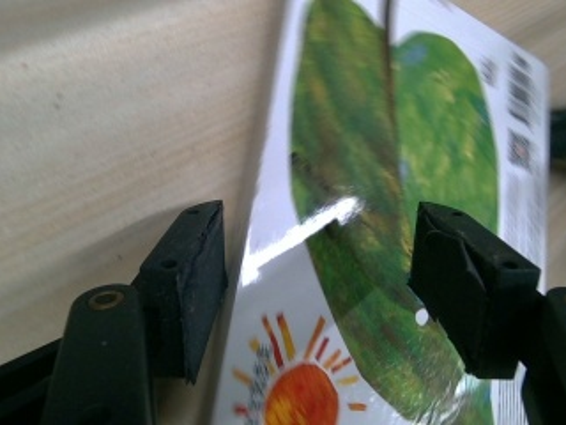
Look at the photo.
please estimate depth for the point at (248, 181)
In mm, please.
That's 116 millimeters.

Depth to the point at (322, 266), please. In mm, please.
Maybe 98 millimeters.

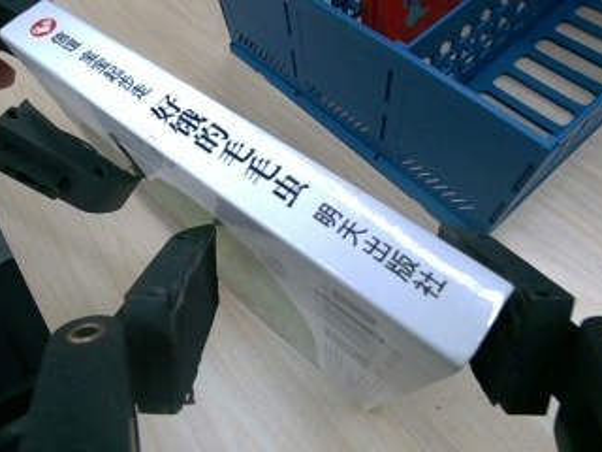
please estimate depth for the point at (335, 373)
In mm, please.
That's 185 millimeters.

Depth to the point at (348, 223), please. In mm, please.
Maybe 75 millimeters.

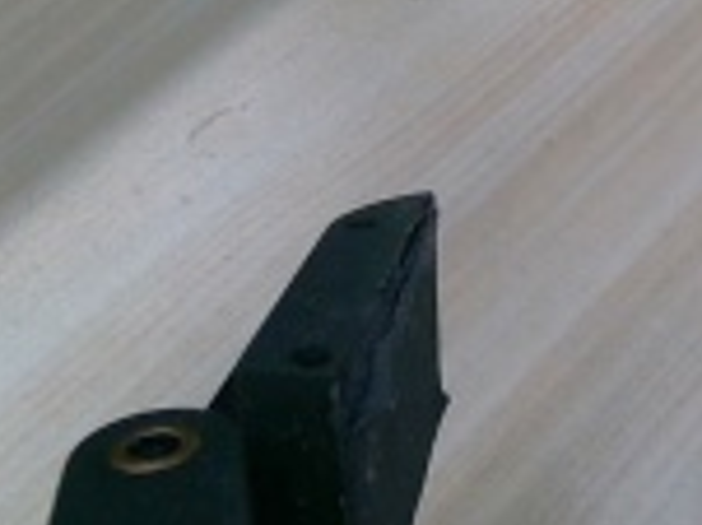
please estimate depth for the point at (536, 132)
In mm, please.
That's 187 millimeters.

Depth to the point at (155, 374), please. In mm, please.
Maybe 171 millimeters.

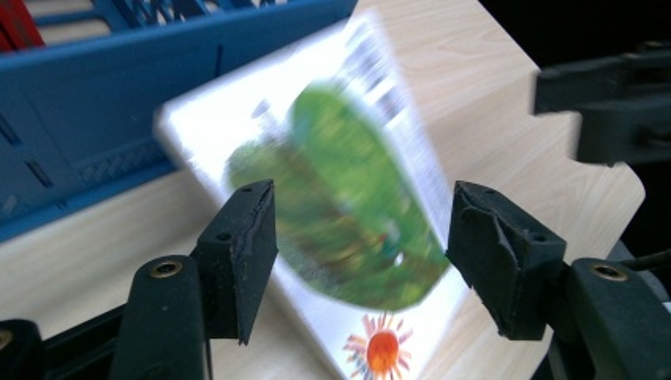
please estimate depth for the point at (57, 260)
In mm, please.
That's 162 millimeters.

Depth to the point at (128, 65), please. In mm, please.
Maybe 127 millimeters.

